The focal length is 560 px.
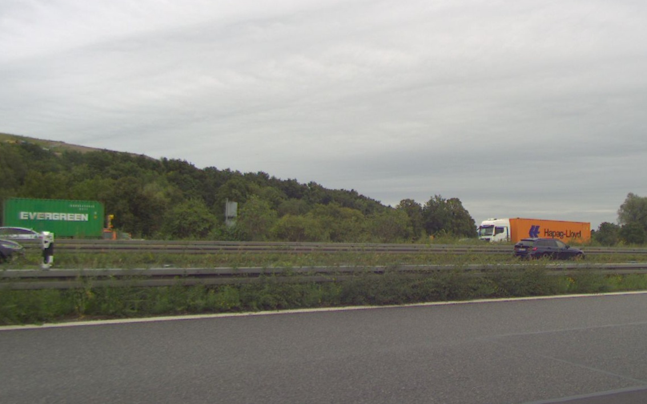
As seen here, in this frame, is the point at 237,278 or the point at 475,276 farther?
the point at 475,276

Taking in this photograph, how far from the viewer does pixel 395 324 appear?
8507 mm

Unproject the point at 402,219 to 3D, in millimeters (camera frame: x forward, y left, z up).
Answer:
(36159, -5161, -1085)

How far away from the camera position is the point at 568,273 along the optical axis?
578 inches

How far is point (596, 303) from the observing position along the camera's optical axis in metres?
11.4

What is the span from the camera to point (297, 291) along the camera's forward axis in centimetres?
1031

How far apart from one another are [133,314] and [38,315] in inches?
51.0

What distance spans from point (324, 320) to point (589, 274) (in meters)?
9.35

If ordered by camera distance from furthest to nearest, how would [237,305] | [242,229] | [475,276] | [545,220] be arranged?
[545,220] > [242,229] > [475,276] > [237,305]

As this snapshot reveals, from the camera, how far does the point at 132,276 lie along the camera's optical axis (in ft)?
31.4

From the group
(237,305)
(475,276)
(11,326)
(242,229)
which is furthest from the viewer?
(242,229)

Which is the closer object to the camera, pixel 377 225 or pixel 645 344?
pixel 645 344

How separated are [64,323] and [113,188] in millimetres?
74844

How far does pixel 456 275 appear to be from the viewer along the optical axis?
12.5 metres

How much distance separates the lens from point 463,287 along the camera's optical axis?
1267 centimetres

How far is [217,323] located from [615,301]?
339 inches

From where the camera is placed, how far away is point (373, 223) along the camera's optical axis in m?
34.9

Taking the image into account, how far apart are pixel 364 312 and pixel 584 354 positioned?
3903mm

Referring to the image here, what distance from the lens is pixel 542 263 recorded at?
551 inches

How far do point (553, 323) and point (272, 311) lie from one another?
478 cm

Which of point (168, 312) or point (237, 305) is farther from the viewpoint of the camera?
point (237, 305)

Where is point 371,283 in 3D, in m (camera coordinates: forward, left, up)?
(11.29, -0.99, -1.59)

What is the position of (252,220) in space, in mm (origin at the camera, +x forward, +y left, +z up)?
(31022, 3808, -982)
